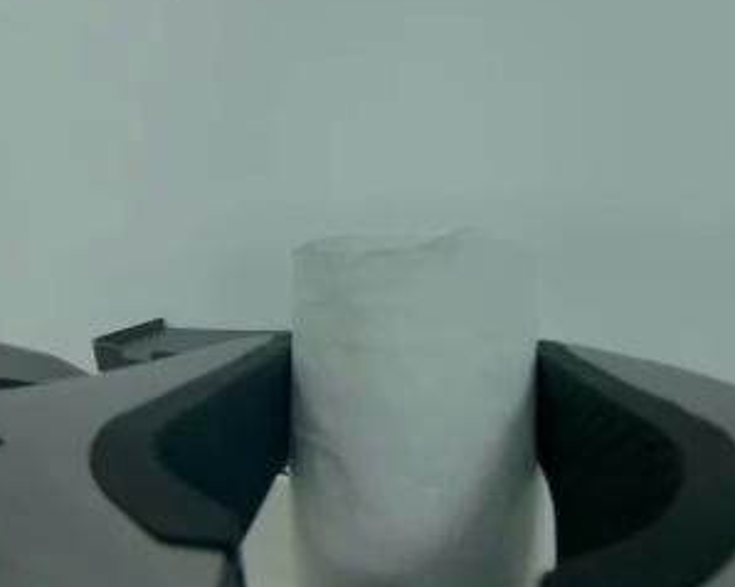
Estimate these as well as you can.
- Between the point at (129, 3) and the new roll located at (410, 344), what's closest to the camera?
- The new roll located at (410, 344)
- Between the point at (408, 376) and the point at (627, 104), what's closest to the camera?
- The point at (408, 376)
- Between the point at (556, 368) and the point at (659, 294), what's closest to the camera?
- The point at (556, 368)
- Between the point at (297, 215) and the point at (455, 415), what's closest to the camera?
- The point at (455, 415)
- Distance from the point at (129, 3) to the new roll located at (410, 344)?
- 0.445 m
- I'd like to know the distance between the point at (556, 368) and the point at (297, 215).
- 0.254 m
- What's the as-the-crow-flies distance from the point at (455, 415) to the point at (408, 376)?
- 0.017 m
